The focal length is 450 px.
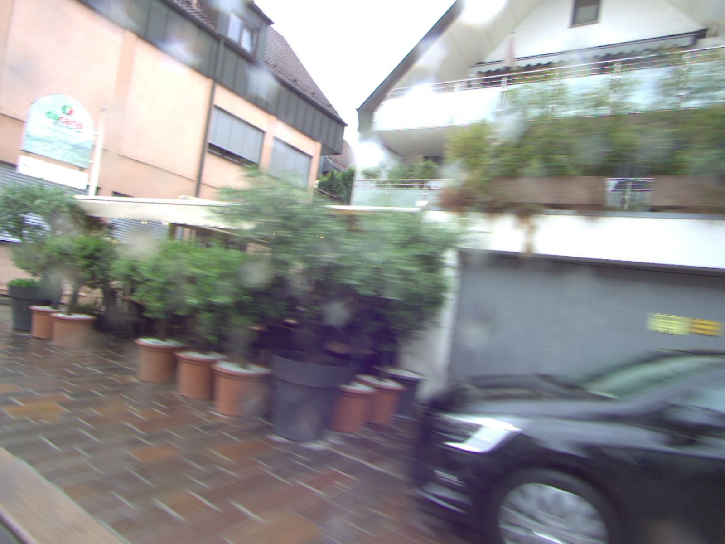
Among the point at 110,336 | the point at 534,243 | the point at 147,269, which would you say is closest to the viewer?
the point at 147,269

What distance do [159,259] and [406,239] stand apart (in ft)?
8.86

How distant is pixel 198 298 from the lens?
4070 mm

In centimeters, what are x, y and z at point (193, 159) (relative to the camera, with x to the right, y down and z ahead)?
(-535, -342, 1411)

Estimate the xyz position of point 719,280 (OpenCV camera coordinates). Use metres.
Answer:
(3.83, 0.09, 4.86)

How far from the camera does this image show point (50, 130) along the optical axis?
7.75 m

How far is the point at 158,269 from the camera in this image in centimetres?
477

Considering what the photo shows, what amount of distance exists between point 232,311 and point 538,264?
12.8 ft

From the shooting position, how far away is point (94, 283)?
7.01 m

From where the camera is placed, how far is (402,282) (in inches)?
146

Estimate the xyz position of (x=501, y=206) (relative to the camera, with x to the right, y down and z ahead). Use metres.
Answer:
(1.79, -0.80, 5.81)

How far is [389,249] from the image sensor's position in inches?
146

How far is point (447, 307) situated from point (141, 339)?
5.80 metres

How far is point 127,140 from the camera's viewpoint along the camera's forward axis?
12.4m

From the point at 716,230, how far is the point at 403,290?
11.9 ft

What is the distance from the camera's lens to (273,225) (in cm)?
371

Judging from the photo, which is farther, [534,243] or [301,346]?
[534,243]

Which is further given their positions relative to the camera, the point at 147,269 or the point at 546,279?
the point at 546,279

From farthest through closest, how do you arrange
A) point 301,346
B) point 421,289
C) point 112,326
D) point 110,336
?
point 112,326
point 110,336
point 301,346
point 421,289

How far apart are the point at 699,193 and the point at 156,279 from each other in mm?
5918

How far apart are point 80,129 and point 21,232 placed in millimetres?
2238

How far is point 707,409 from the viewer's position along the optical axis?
2.53m

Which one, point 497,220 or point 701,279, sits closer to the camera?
point 701,279
